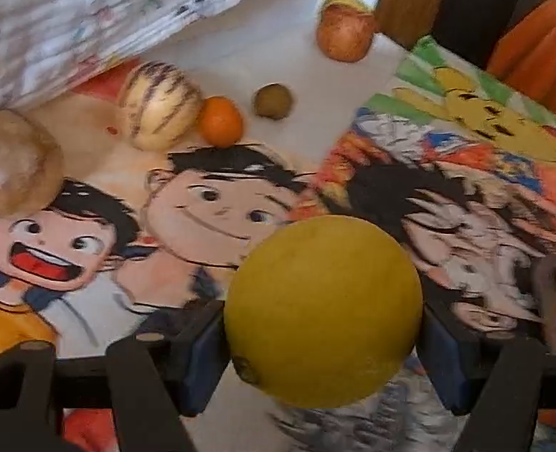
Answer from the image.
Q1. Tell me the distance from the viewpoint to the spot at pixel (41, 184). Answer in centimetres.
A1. It's about 21.3 centimetres away.

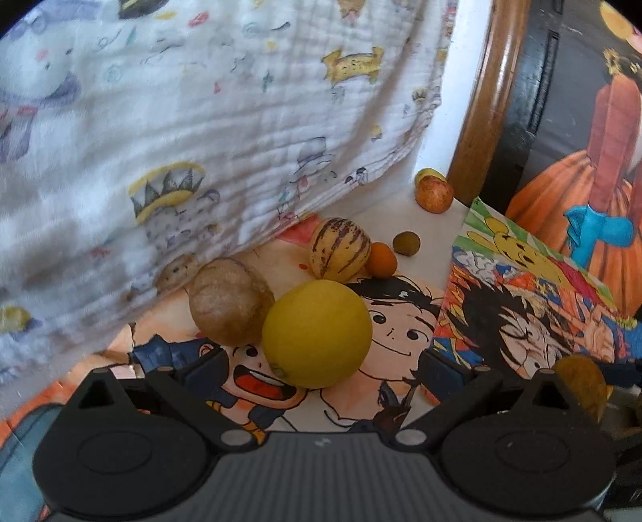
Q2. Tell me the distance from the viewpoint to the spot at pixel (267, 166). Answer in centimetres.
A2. It's about 14.4 centimetres away.

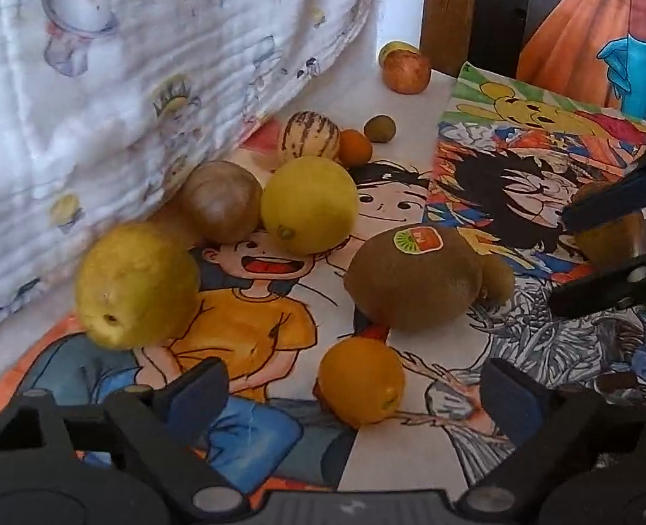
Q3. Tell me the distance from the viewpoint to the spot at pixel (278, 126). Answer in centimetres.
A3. It's about 35.9 centimetres away.

